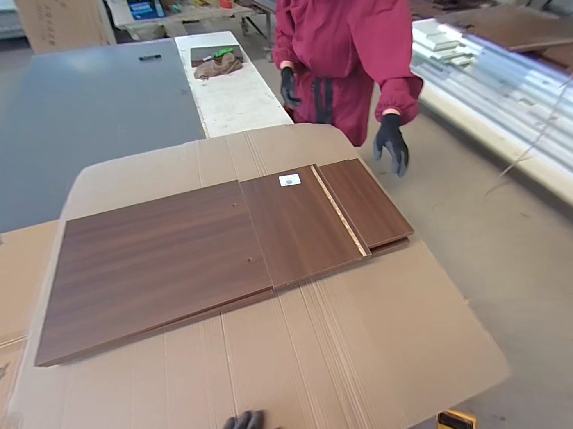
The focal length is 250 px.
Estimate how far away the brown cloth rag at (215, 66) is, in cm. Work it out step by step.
Edge pixels: (194, 76), (239, 60)
True span ≈ 28.3 cm
Span in pixels = √((239 - 194)² + (76 - 60)²) = 48 px
Depth = focal length × true span / span in pixels = 250 × 28.3 / 48 = 147.4 cm
